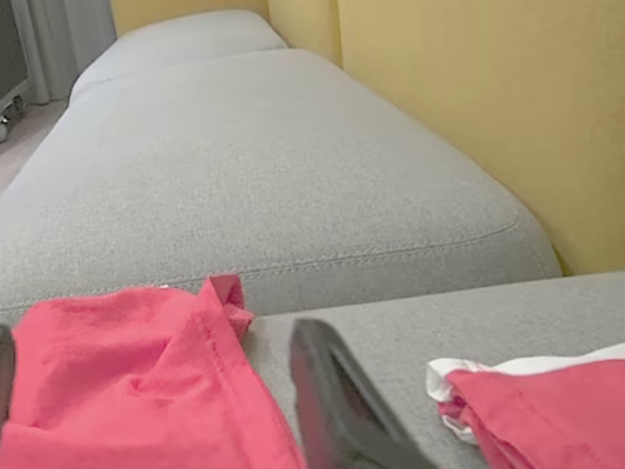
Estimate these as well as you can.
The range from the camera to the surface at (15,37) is 296.9 centimeters.
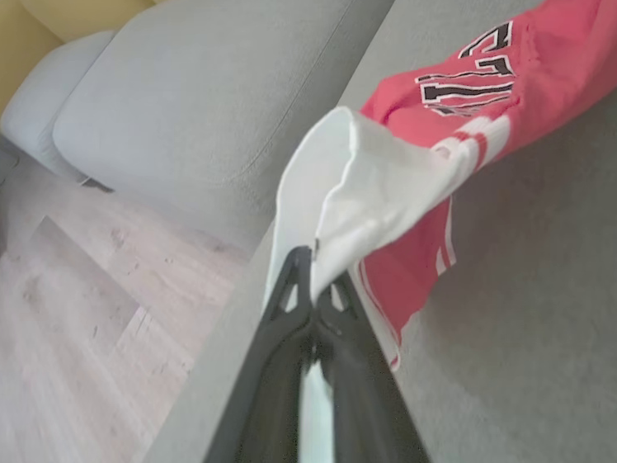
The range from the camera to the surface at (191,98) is 66.6 centimeters.
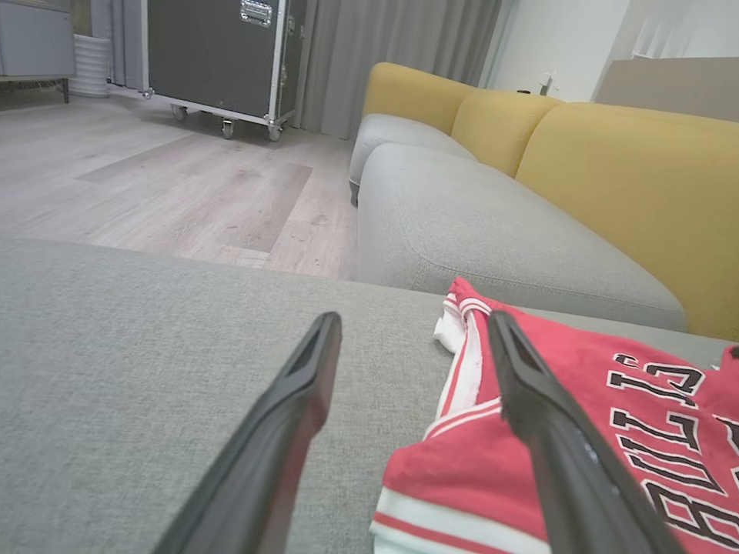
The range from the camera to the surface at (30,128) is 174.4 centimeters.
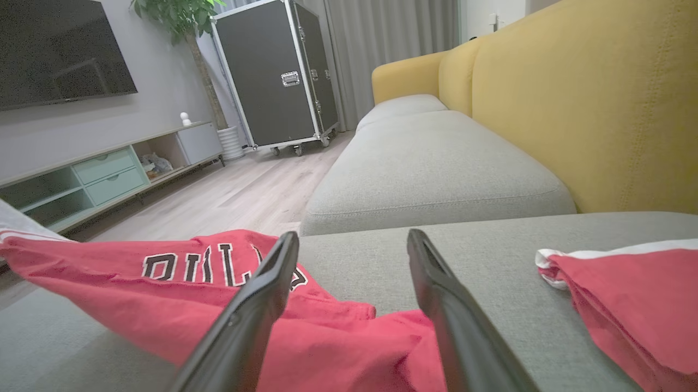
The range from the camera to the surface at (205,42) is 304.2 centimeters.
